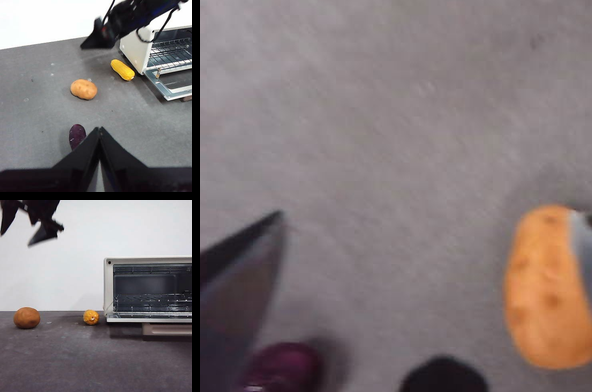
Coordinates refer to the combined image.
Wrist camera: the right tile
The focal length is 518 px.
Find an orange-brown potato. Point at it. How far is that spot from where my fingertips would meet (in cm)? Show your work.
Where the fingertips would meet: at (436, 223), depth ≈ 13.4 cm
Orange-brown potato: at (550, 292), depth ≈ 27.8 cm
Forward = object depth - fingertip depth = 27.8 - 13.4 = 14.4 cm
Right of the fingertips ≈ 6.0 cm
Down from the fingertips ≈ 6.4 cm
Distance = √(forward² + right² + down²) = √(14.4² + 6.0² + 6.4²) = 16.9 cm
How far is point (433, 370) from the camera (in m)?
0.316
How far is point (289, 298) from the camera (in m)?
0.353
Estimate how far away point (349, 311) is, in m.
0.342
